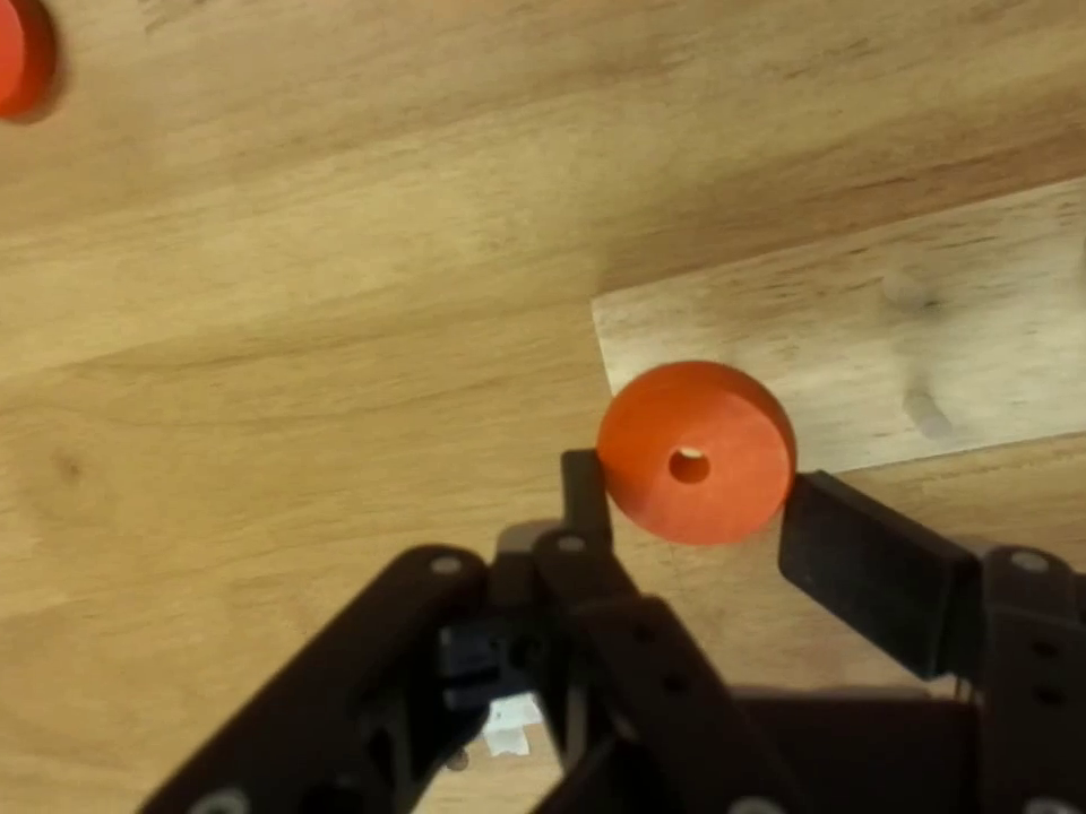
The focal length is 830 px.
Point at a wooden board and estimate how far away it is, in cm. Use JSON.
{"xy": [785, 314], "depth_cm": 19.0}
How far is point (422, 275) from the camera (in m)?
0.220
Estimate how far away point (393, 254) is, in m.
0.220
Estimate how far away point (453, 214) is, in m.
0.214
